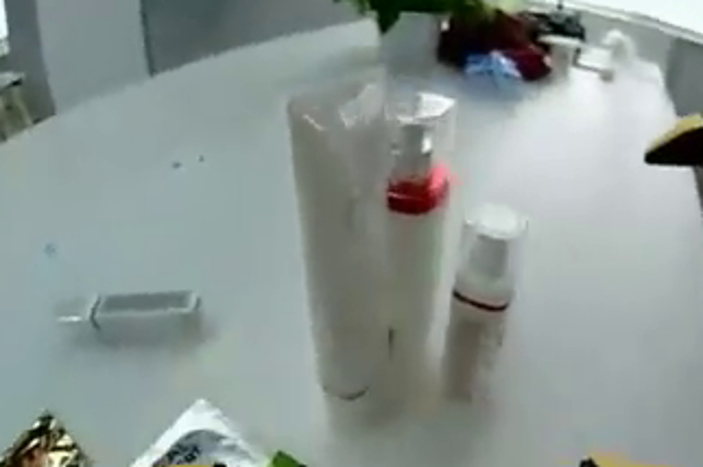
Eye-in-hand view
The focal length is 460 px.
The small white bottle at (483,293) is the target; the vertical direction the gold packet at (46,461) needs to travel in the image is up.
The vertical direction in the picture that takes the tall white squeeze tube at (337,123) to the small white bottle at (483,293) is down.
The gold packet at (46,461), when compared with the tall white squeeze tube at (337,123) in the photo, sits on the left.
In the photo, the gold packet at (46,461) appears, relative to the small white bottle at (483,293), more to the left.
